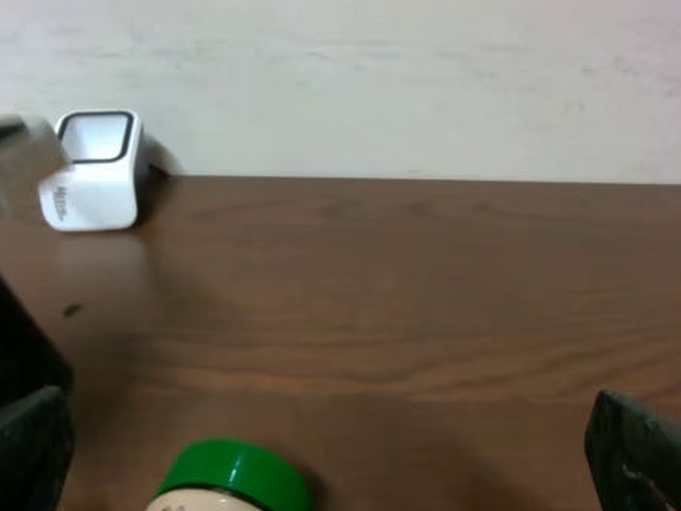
Q: Compute the depth difference, the surface at 343,293 minus the surface at 346,426. [cm] Roughly is fine.
A: 12
Q: What's the depth of the surface at 560,211 in this frame in cm? Roughly is fine.
A: 56
Q: Is the surface at 8,14 nearer to the point the photo was taken from than the surface at 213,469? Yes or no?
A: no
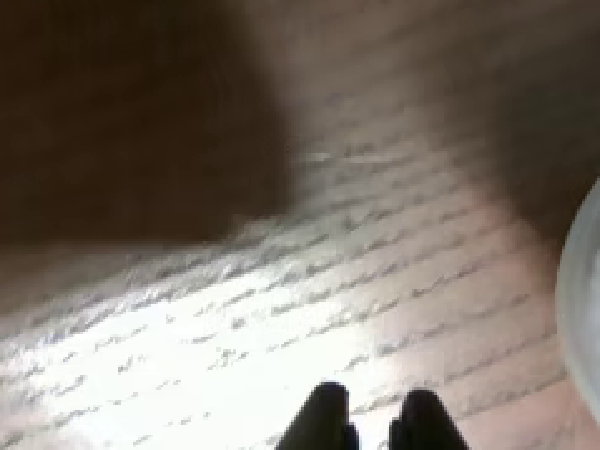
Q: What's the depth of the surface at 274,187 in this frame in cm? Roughly is fine.
A: 11
